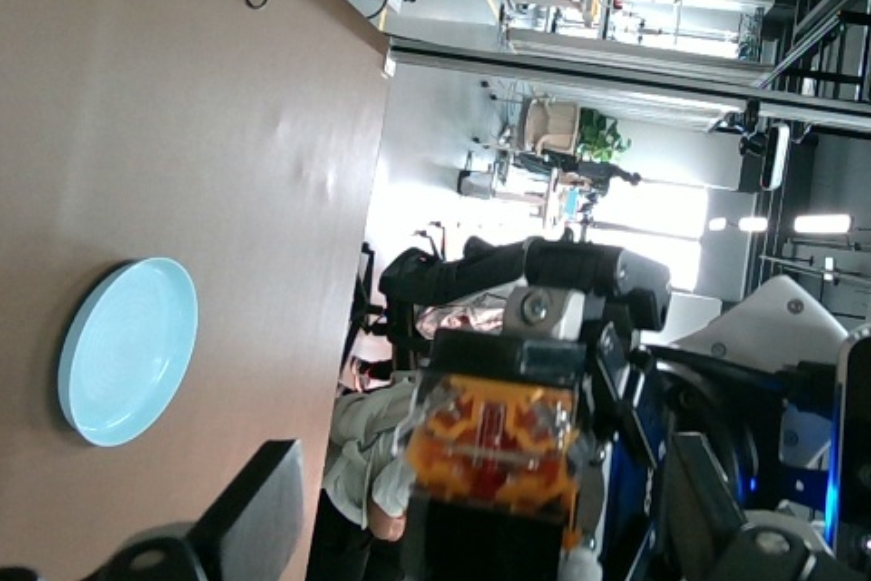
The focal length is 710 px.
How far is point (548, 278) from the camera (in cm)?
22.9
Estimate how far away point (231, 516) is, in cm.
11.9
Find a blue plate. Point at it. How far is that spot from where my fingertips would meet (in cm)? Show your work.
Where the fingertips would meet: at (489, 459), depth ≈ 16.4 cm
Blue plate: at (131, 338), depth ≈ 70.1 cm
Forward = object depth − fingertip depth = 70.1 − 16.4 = 53.7 cm
Right of the fingertips ≈ -39.3 cm
Down from the fingertips ≈ 8.4 cm
Straight-line distance = √(forward² + right² + down²) = √(53.7² + (-39.3)² + 8.4²) = 67.1 cm
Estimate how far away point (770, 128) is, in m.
1.216
